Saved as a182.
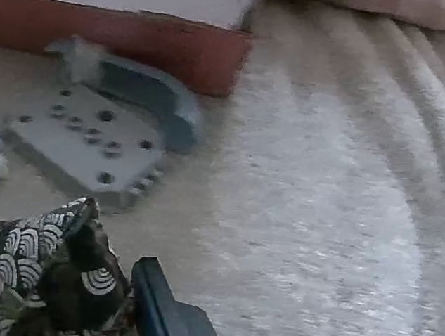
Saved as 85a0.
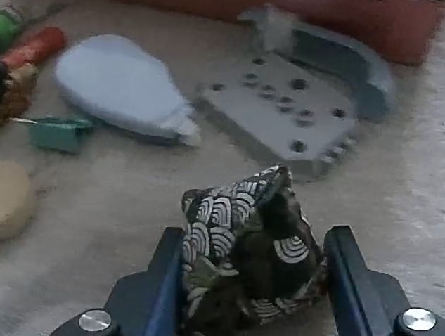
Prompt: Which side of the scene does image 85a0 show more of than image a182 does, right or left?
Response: left

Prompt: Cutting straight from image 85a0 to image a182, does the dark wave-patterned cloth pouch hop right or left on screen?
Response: left

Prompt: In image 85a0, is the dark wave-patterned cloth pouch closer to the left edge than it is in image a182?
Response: no

